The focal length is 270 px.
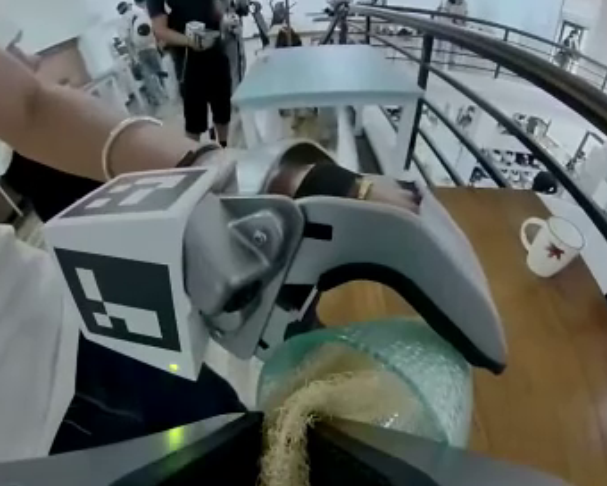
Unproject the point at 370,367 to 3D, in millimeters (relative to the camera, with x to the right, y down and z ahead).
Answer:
(27, 48, 98)

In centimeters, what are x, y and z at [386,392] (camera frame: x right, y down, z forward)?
(3.3, 5.7, 9.3)

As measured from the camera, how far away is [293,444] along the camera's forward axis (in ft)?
0.27

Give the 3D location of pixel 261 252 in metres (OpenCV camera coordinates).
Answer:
(-0.015, 0.003, 0.096)

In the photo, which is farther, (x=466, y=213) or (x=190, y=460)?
(x=466, y=213)

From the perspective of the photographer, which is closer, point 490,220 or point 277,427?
point 277,427

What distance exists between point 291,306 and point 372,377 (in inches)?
1.77

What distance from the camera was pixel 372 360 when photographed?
99 millimetres

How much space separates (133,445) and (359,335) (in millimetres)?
92

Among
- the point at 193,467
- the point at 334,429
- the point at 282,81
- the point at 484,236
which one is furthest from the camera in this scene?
the point at 282,81

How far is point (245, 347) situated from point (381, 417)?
0.235 feet

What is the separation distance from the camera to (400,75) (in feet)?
4.18

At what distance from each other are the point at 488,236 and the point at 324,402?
551 mm

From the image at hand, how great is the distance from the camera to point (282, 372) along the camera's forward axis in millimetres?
106

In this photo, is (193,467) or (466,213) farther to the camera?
(466,213)

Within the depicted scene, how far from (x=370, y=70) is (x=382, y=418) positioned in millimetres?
1619

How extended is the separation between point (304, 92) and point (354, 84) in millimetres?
240

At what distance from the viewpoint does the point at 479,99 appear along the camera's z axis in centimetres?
94.9

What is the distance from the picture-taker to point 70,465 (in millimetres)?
41

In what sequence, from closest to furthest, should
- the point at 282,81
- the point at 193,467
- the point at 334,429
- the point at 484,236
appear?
the point at 193,467 → the point at 334,429 → the point at 484,236 → the point at 282,81

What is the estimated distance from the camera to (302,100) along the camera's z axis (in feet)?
3.64

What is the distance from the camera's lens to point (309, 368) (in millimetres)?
103

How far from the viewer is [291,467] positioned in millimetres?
80
